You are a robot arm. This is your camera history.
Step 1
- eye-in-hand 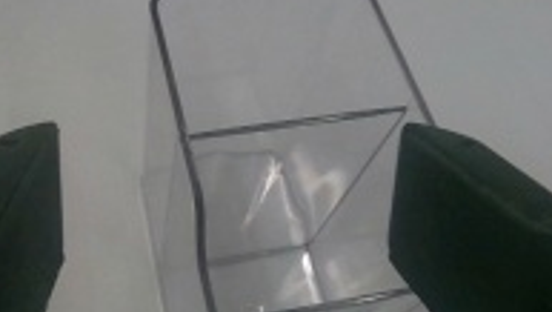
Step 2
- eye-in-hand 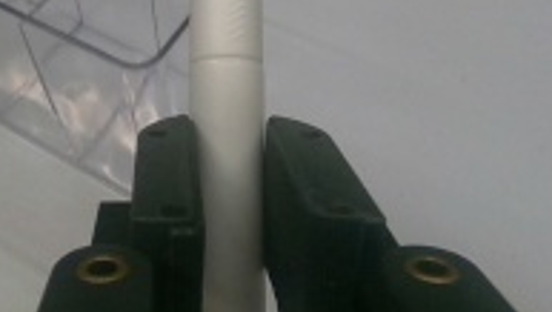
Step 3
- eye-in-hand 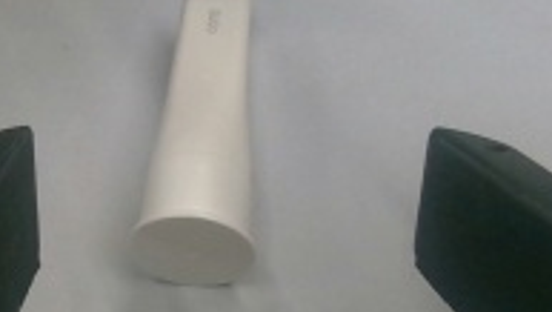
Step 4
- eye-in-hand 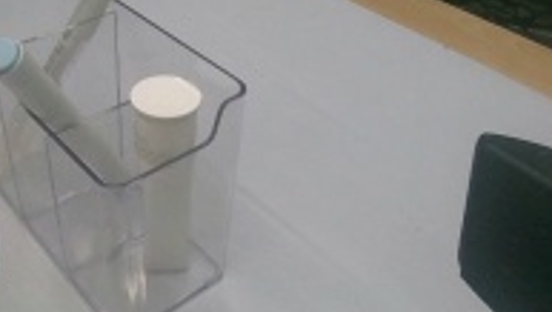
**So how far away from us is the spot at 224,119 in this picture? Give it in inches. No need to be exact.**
8

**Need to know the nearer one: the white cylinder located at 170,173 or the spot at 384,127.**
white cylinder located at 170,173

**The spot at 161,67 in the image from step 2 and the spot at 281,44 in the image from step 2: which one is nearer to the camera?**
spot at 161,67 in the image from step 2

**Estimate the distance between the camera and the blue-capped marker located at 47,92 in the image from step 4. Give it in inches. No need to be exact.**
8

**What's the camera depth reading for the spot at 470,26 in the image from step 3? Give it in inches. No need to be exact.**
8

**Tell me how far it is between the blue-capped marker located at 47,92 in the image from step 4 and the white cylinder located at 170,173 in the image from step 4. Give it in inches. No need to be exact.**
2

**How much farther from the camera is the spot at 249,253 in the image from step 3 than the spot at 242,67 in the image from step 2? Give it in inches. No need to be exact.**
2

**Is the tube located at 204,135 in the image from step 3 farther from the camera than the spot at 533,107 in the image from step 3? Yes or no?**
no

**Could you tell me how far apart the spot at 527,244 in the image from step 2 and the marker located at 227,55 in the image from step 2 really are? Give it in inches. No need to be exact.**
7

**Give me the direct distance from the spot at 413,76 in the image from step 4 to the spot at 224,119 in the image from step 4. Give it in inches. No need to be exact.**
10

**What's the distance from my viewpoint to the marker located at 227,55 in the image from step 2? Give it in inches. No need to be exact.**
3

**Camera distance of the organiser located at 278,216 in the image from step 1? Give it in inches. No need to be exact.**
10

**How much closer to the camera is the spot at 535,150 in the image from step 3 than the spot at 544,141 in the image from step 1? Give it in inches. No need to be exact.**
5

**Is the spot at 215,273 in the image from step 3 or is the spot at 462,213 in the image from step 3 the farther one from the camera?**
spot at 215,273 in the image from step 3

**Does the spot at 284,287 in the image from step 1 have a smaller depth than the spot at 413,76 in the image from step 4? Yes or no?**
yes

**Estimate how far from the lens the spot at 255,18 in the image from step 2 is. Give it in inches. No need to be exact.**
4

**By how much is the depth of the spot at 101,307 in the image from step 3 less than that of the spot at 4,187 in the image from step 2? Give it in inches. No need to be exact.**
3

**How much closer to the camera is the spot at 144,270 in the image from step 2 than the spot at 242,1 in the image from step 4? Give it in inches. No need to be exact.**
17

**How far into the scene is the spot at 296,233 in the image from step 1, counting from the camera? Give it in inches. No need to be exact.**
10

